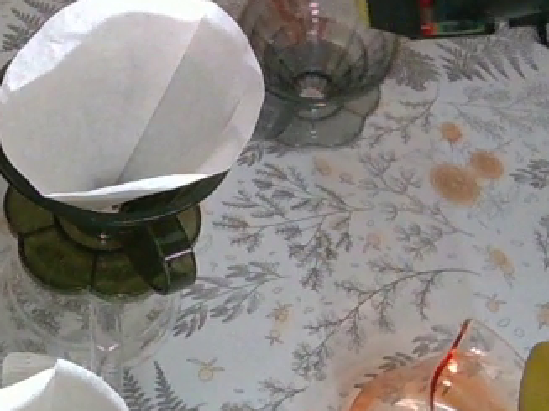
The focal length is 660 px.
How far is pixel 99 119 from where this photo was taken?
0.28 m

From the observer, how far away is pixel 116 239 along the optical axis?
12.29 inches

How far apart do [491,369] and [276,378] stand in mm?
121

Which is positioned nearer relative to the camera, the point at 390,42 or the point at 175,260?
the point at 175,260

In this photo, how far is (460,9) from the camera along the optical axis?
0.35m

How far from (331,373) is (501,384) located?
0.10m

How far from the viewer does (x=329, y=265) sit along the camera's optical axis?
0.46 metres

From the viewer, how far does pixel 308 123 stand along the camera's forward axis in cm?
51.0

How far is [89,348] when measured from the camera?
14.96 inches

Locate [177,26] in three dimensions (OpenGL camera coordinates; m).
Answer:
(-0.043, 0.079, -0.279)

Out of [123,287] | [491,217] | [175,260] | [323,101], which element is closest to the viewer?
[175,260]

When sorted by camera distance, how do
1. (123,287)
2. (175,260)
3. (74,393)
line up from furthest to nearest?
(123,287) → (175,260) → (74,393)

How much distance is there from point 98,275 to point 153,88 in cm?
9.1

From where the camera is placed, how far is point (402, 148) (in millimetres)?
542

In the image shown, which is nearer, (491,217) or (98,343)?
(98,343)

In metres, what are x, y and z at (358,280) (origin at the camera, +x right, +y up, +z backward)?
(0.055, -0.050, -0.460)

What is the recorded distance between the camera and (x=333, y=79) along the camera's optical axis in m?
0.50

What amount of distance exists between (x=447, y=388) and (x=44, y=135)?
292 millimetres

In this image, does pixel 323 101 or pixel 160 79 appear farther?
pixel 323 101

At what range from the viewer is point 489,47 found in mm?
653

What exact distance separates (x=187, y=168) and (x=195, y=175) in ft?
0.11

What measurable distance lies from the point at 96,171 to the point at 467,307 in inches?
11.32

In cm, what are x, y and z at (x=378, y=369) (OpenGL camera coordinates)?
(6.2, -10.0, -42.7)
